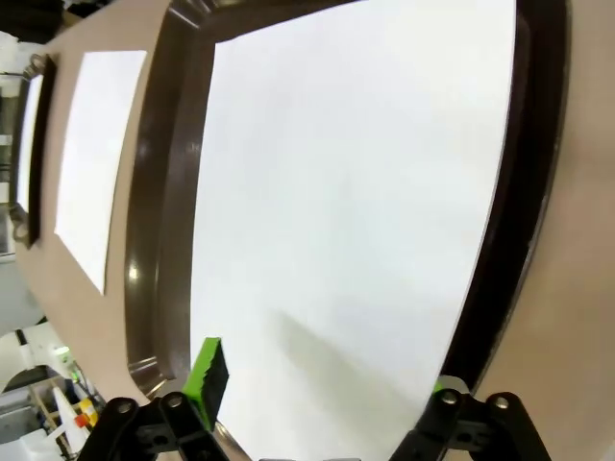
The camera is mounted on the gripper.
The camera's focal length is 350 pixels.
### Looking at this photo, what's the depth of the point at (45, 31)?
About 131.8 centimetres.

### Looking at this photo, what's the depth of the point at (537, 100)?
About 12.7 centimetres.

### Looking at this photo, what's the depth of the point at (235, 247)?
About 21.1 centimetres.

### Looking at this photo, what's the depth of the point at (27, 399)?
About 294.5 centimetres.

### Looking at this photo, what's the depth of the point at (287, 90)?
About 17.7 centimetres.

